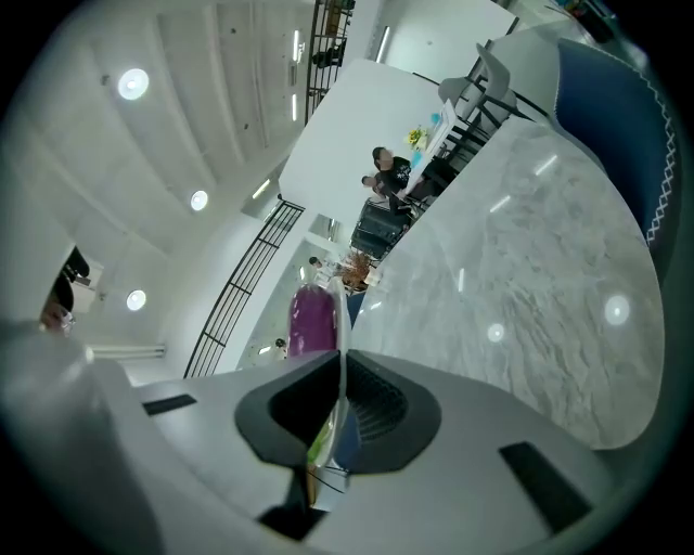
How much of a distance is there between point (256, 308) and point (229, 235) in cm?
255.0

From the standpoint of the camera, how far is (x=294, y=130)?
595.7 cm

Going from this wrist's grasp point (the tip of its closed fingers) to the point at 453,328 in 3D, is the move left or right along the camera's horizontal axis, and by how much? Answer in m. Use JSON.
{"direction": "right", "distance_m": 0.206}

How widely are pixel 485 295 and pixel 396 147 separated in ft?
10.754

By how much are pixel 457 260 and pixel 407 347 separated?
0.244m

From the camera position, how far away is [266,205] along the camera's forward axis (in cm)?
543.6

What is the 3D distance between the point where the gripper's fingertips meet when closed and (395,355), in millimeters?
390

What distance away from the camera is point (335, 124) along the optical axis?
2430 millimetres

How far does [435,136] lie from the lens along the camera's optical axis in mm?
823

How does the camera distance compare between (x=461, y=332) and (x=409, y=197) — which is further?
(x=409, y=197)

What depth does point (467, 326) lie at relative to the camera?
232 mm

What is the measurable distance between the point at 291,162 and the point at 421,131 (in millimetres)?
3680

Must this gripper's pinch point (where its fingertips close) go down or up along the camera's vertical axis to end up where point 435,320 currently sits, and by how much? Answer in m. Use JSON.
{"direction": "down", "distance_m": 0.048}

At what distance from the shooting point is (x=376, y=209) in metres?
3.413

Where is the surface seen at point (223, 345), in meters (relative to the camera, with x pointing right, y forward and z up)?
(-3.289, 3.656, -1.923)

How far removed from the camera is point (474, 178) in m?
0.350

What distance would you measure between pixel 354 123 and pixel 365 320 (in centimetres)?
327.3

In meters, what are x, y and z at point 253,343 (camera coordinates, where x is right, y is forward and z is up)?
(-2.756, 4.334, -2.058)

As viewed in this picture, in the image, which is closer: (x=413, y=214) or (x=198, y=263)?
(x=413, y=214)

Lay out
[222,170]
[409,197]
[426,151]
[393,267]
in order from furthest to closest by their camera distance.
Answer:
[222,170], [409,197], [426,151], [393,267]

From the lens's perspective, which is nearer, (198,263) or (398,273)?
(398,273)

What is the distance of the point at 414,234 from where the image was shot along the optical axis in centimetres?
68.3

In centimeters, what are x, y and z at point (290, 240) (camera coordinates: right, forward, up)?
(-166.6, 475.4, 103.3)

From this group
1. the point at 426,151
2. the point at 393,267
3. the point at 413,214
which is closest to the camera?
the point at 393,267

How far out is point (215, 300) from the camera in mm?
3939

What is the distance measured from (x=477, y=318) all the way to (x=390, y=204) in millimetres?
3261

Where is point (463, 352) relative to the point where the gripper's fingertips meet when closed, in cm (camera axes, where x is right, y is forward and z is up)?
(19.6, 10.9, -7.3)
